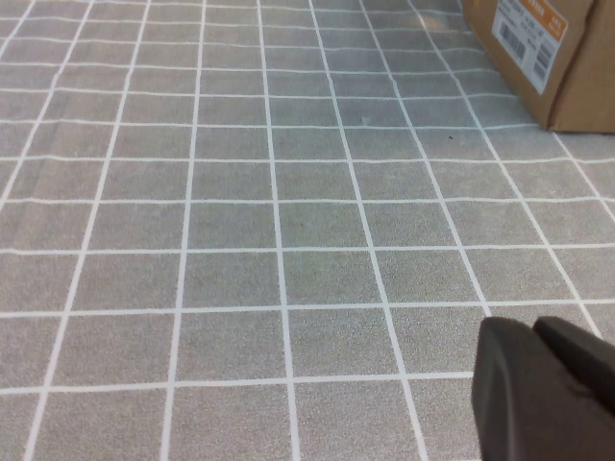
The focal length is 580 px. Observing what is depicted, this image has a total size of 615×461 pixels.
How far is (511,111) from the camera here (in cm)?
42.0

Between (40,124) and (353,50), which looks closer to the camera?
(40,124)

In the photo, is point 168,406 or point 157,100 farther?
point 157,100

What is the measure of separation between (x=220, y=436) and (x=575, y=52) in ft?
1.00

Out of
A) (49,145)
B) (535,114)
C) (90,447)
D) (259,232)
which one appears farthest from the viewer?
(535,114)

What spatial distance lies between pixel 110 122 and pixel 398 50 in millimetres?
242

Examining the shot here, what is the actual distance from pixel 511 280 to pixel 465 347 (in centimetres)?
5.4

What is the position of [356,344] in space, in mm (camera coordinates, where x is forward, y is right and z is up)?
(262, 24, -45)

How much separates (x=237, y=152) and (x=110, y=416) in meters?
0.19

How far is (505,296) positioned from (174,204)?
0.598ft

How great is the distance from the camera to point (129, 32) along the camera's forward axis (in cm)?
48.1

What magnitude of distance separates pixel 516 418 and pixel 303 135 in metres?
0.33

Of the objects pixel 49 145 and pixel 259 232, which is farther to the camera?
pixel 49 145

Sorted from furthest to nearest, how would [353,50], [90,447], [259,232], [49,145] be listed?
[353,50], [49,145], [259,232], [90,447]

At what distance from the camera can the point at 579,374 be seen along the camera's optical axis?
0.09 metres

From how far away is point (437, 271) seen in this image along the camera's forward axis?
0.978ft

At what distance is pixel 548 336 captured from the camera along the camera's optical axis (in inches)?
3.95

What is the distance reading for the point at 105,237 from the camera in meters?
0.30

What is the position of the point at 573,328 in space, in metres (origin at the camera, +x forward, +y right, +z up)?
(0.104, 0.048, -0.015)

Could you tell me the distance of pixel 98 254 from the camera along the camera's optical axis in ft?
0.97

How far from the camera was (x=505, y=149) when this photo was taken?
38.4 centimetres

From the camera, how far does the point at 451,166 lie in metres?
0.37

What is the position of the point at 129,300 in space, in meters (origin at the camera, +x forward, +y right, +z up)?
(0.273, -0.082, -0.026)
